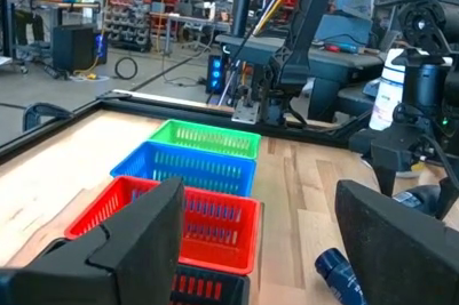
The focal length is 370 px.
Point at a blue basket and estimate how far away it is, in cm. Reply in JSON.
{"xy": [213, 171], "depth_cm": 42.5}
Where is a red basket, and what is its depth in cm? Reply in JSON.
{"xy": [220, 215], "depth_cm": 36.7}
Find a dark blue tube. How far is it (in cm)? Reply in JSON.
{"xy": [334, 270], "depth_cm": 33.0}
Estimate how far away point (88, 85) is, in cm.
303.8
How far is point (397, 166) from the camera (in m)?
0.41
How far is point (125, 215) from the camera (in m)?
0.08
